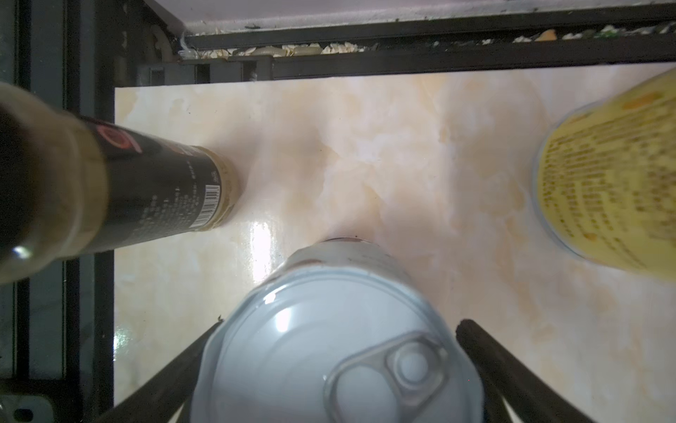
Test item: indicate whether the yellow can at pixel [603, 183] is located left or right of the gripper.
right
what correction lines the end effector up with the dark-labelled can at pixel [164, 190]? horizontal and vertical
left by 5.7 centimeters / up by 5.6 centimeters
Please report the left/right offset of the pale-lidded can at pixel [311, 348] from the gripper.
left by 0.8 centimeters
What vertical offset, in the gripper frame, lies between the yellow can at pixel [603, 183] and the gripper's approach axis?
up by 5.6 centimeters
how far do the fingers have to go forward to get to the yellow can at pixel [603, 183]
about 1.3 centimeters
